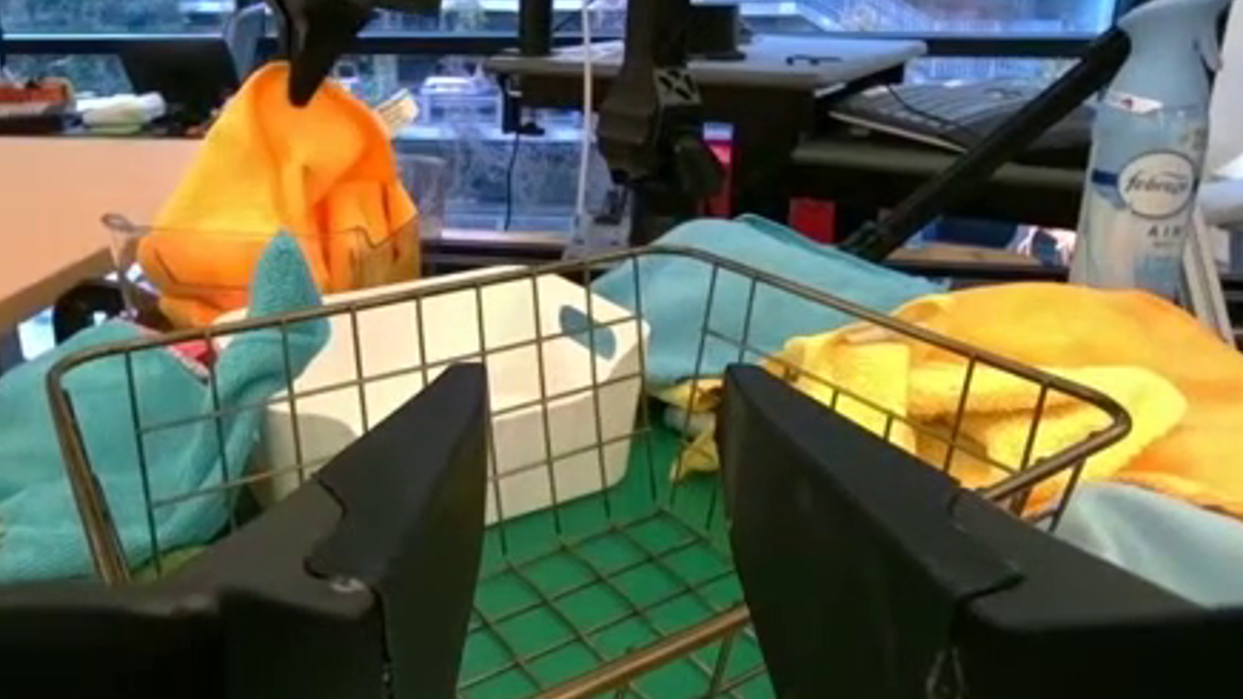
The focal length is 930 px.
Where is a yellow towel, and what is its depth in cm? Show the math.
Location: (295, 172)
Opposite edges: (160, 211), (393, 159)
Span in the image = √((393 - 160)² + (211 - 159)²) = 239 px
Physical span ≈ 15.7 cm
Distance = focal length · physical span / span in the image = 930 · 15.7 / 239 = 61.1 cm
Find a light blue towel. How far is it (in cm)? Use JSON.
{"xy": [1, 457], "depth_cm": 41.8}
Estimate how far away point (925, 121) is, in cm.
101.6
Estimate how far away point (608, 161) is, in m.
0.753
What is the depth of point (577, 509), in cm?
45.0
